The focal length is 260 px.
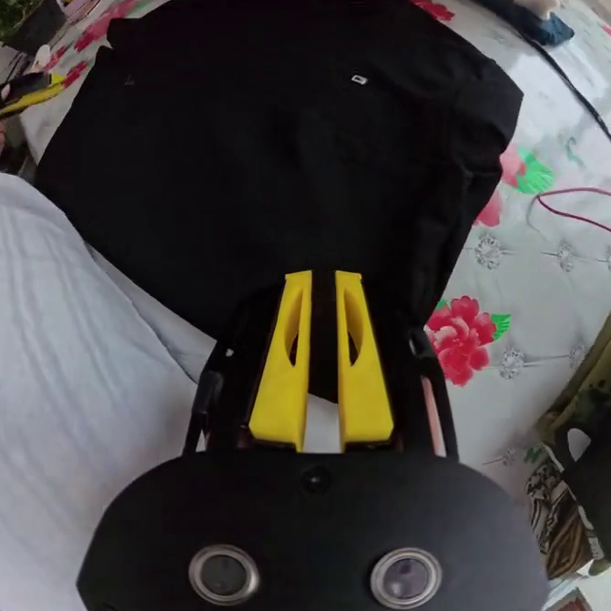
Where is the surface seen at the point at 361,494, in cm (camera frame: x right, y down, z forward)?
(1.1, 3.9, 4.4)

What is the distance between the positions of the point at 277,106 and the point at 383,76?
112mm

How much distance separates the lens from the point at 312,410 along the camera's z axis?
0.711 feet

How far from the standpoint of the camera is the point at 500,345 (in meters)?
0.202

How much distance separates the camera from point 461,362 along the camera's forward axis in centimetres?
20.6

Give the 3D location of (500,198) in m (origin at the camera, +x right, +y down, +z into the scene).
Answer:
(0.189, -0.100, 0.193)

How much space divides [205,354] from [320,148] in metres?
0.211

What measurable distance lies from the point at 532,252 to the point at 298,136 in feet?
0.834

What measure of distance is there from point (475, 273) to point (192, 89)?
13.53 inches

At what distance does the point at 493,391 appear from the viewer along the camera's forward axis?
20.6 centimetres

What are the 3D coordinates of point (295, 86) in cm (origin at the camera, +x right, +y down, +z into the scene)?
(-1.1, -21.2, 19.6)

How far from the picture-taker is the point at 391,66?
18.0cm

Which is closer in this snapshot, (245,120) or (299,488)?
(299,488)

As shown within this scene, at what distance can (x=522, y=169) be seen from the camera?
18.7 cm

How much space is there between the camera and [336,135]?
198 millimetres

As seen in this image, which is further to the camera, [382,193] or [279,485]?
[382,193]

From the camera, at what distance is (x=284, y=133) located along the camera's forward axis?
201 mm

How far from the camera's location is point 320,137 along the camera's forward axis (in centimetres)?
19.9

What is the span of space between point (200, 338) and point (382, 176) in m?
0.215

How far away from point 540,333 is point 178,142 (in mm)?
418
